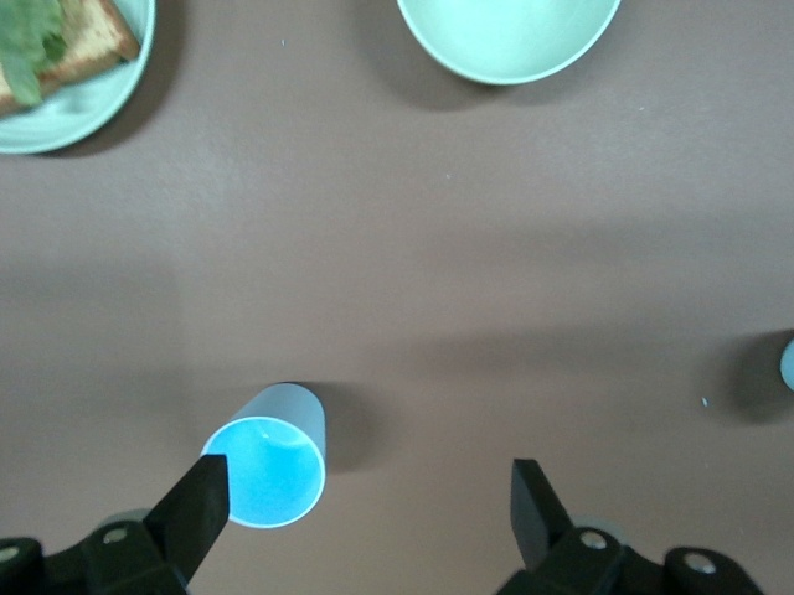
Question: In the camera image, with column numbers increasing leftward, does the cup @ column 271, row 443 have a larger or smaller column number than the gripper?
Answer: larger

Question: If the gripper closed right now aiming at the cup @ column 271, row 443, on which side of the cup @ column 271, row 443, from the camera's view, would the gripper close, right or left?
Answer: right

